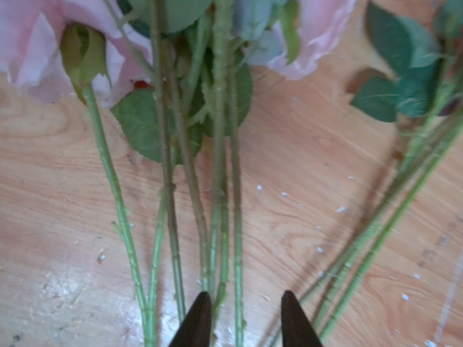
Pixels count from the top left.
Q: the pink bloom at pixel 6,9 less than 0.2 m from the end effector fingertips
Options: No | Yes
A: Yes
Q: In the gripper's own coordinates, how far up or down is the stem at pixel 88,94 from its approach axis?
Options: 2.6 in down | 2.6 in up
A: 2.6 in up
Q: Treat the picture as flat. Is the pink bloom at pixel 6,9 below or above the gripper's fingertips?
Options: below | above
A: above
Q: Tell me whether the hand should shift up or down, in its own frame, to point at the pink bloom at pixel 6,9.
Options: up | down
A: up
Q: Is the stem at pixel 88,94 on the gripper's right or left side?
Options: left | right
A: left
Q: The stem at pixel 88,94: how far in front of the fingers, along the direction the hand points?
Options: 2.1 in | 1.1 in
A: 2.1 in
